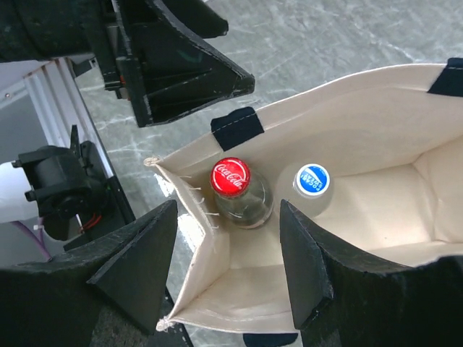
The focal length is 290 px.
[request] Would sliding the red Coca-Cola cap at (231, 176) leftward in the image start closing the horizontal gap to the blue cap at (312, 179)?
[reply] no
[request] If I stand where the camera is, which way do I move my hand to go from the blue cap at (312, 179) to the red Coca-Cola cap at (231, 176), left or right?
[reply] left
